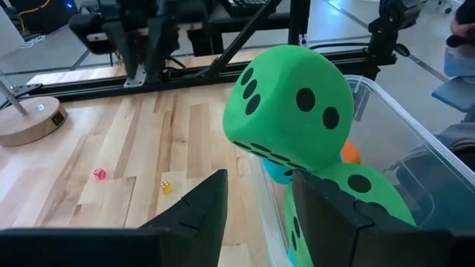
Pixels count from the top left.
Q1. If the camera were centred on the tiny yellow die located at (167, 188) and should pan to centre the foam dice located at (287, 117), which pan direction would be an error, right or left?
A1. left

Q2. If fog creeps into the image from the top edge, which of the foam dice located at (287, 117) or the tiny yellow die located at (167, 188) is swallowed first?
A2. the foam dice

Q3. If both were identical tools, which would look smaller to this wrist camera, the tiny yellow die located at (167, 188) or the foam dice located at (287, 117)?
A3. the tiny yellow die

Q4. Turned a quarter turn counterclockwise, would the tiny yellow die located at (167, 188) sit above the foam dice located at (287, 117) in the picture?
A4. no

